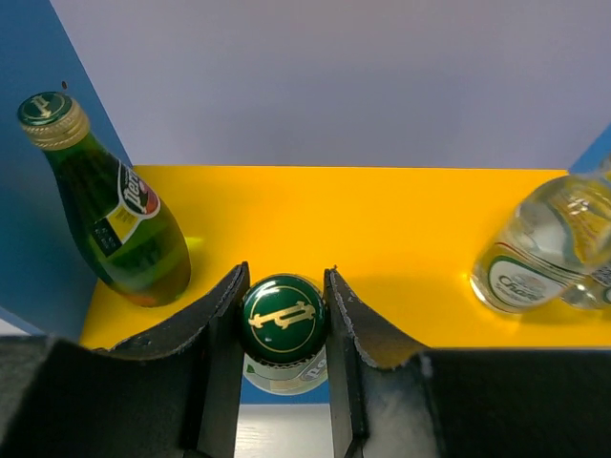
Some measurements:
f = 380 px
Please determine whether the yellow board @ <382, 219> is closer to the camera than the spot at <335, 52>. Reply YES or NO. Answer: YES.
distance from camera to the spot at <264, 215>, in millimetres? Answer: 377 millimetres.
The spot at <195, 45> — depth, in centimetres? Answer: 43.7 centimetres.
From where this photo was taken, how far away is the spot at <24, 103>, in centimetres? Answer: 17.7 centimetres.
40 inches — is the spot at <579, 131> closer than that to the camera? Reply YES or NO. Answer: YES.
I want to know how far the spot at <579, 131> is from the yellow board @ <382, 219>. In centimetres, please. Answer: 38.5 centimetres.
